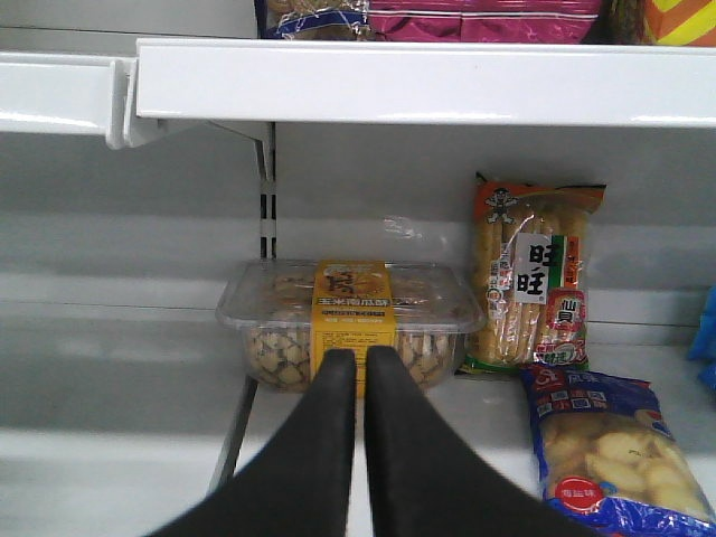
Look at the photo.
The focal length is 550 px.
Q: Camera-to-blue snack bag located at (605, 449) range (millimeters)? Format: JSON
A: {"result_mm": 412}
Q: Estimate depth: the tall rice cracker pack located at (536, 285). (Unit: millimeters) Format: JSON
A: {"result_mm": 554}
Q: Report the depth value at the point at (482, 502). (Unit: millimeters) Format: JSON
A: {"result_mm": 65}
